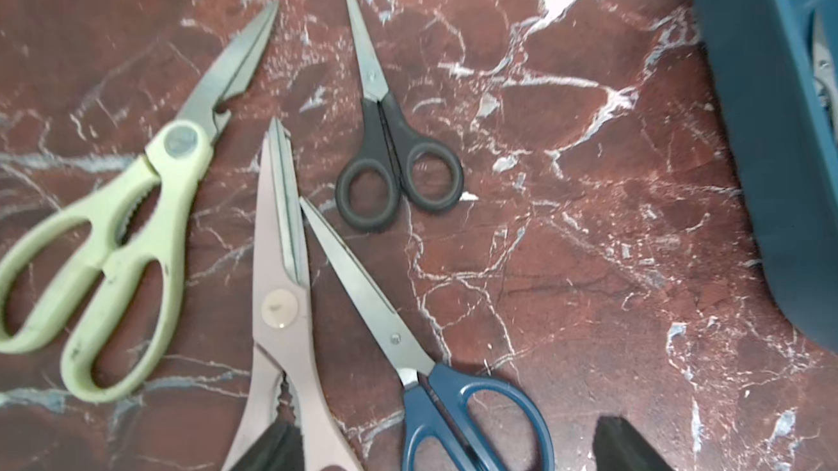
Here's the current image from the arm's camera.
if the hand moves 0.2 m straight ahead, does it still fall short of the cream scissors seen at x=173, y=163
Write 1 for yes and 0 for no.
0
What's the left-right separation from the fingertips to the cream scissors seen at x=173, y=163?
Left: 0.132 m
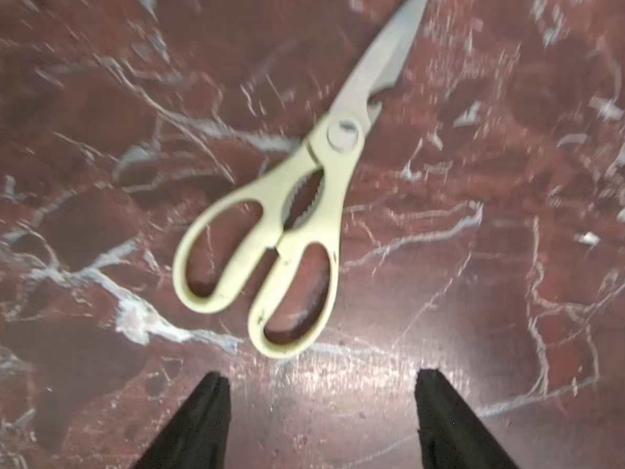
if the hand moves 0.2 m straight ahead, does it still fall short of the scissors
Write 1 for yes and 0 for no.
0
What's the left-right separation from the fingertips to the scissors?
Right: 0.003 m
